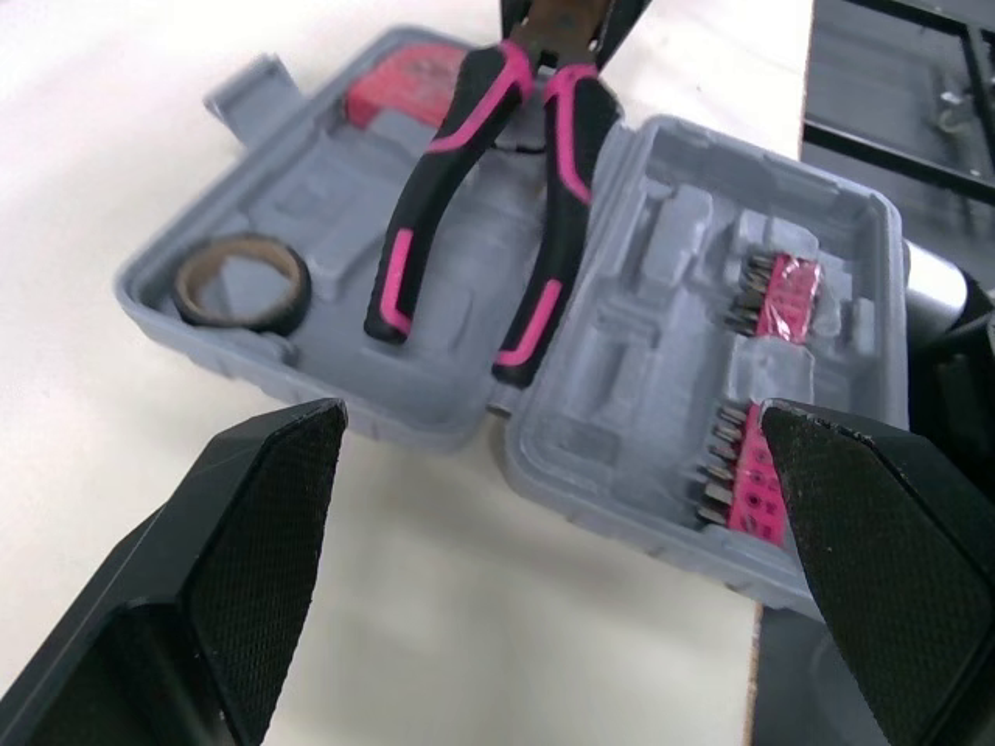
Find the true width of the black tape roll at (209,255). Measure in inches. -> Close to 1.7 in.
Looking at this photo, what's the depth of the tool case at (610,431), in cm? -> It's 18.9 cm away.
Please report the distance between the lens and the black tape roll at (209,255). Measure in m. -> 0.201 m, roughly.
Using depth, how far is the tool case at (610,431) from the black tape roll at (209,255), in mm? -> approx 143 mm
